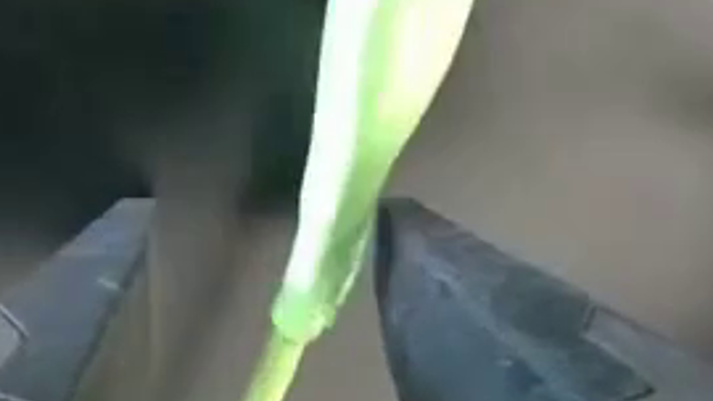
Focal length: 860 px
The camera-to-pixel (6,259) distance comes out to 104 millimeters.
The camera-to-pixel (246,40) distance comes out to 102 millimeters.
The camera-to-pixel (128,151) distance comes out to 103 millimeters.
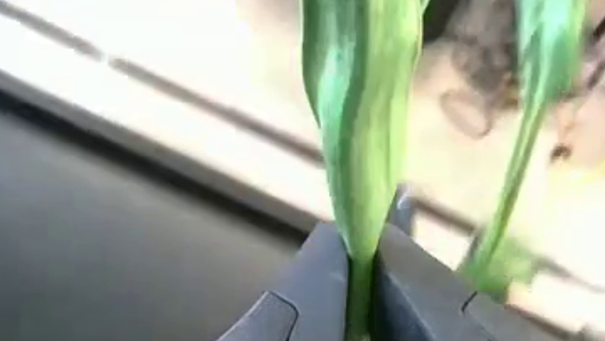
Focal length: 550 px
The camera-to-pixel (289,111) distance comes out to 1884 millimeters.
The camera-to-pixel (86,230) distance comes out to 351 millimeters.
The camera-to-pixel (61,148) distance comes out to 393 millimeters.
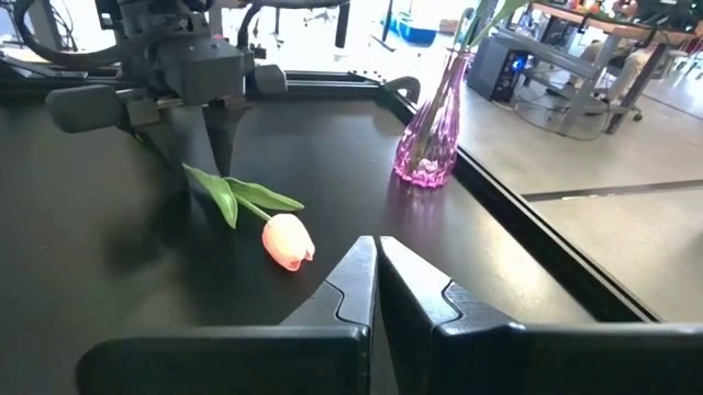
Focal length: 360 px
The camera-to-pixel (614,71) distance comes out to 2838 millimeters.
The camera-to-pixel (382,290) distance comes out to 92 millimeters.
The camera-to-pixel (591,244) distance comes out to 1741 millimeters.
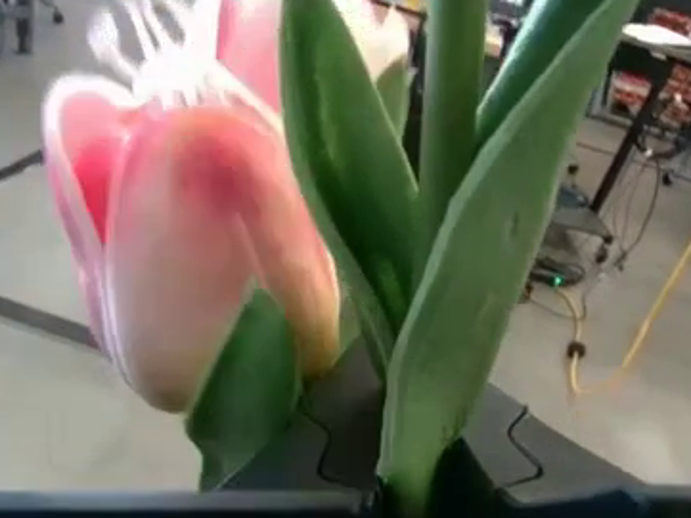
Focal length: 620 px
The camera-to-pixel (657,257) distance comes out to 3095 millimeters.
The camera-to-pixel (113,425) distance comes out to 1421 millimeters.
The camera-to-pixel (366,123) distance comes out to 77 millimeters.
